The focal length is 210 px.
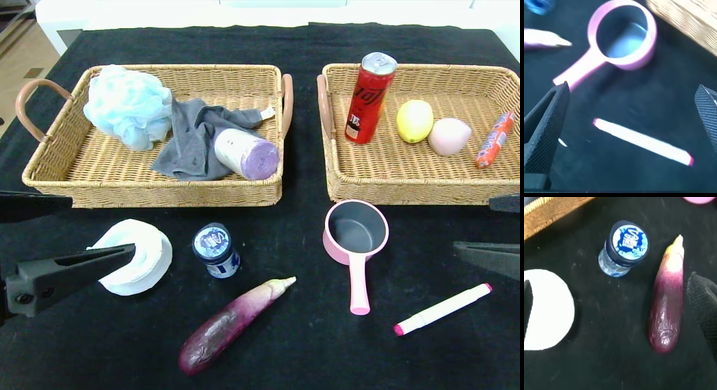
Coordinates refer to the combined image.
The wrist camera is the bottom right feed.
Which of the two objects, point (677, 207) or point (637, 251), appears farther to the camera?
point (677, 207)

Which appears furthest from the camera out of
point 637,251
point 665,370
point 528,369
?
point 665,370

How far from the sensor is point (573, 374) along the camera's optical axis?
0.897 ft

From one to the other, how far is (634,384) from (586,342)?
87 mm

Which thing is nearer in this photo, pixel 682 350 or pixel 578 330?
pixel 578 330

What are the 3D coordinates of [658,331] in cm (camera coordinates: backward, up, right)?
(-27.3, -4.7, 4.7)

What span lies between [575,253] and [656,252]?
0.122m

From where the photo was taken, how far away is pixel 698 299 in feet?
0.376

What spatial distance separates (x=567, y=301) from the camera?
0.868ft

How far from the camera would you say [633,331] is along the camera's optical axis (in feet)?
0.984

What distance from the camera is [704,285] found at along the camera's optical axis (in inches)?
4.32

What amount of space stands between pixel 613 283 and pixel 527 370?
0.539ft

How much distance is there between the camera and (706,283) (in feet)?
0.365

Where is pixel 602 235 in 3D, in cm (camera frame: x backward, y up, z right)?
(-30.6, 8.5, -2.6)

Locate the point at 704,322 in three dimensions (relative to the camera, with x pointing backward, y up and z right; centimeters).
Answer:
(-11.0, -1.4, 4.1)

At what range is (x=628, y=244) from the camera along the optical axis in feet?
0.758

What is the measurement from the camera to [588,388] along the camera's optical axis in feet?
0.902

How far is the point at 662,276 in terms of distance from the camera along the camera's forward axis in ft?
0.950

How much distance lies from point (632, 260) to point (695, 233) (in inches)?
6.35

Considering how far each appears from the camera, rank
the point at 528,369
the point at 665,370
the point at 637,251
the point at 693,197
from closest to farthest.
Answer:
the point at 637,251, the point at 528,369, the point at 665,370, the point at 693,197

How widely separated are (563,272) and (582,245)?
48 mm

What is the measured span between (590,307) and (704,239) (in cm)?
20.7
